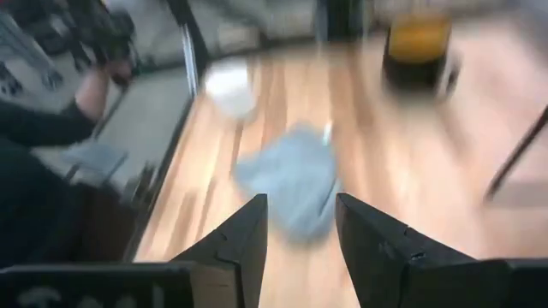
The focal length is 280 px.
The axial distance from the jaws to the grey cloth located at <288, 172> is thirteen inches.
